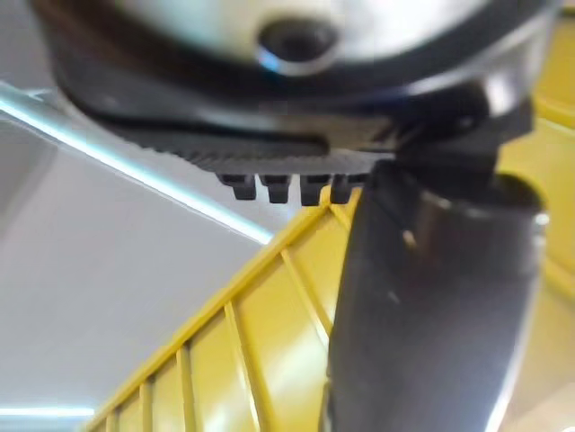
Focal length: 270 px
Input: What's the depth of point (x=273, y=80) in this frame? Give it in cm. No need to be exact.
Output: 5
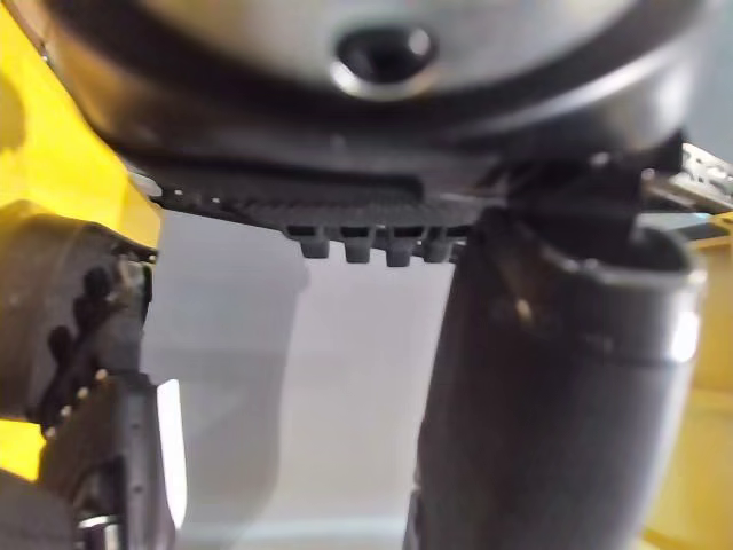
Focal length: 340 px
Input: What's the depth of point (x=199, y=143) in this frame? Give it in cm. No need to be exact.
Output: 5
